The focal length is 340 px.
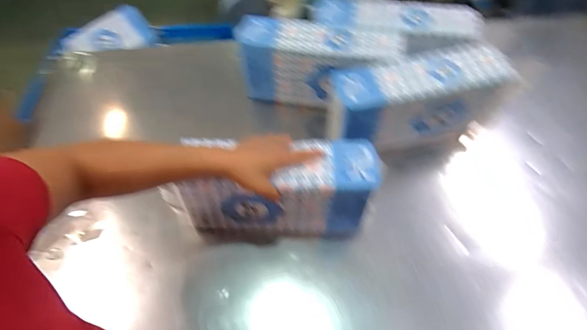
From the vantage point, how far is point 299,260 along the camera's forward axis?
634 mm

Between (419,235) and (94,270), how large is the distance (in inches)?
23.62

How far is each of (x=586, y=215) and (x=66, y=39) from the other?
5.342 feet

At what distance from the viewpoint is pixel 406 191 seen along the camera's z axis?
650 millimetres

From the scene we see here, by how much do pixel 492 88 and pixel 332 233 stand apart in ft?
1.31

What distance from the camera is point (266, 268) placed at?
0.62 m

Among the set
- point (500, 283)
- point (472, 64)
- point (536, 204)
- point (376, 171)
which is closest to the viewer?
point (376, 171)

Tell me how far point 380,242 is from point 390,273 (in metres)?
0.06

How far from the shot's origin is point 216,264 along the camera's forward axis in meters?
0.61

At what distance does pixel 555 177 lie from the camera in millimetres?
729

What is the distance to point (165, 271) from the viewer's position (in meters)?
0.59

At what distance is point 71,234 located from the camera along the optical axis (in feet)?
2.09

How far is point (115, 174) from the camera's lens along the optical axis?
1.323 feet

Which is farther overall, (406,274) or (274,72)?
(274,72)

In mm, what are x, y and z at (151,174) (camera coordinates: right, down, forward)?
(-189, 12, 434)

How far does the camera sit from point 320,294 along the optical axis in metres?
0.63

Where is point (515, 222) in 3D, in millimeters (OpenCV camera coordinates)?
(436, 115, 696)

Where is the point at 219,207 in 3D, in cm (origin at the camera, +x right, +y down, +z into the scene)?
(-12.4, 7.1, 55.3)

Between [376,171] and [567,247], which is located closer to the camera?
[376,171]

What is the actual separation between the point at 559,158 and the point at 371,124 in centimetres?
41.7

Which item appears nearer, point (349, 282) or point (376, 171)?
point (376, 171)

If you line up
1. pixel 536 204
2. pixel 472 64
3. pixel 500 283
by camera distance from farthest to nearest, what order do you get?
1. pixel 536 204
2. pixel 472 64
3. pixel 500 283

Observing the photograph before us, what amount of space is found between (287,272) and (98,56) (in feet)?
2.70
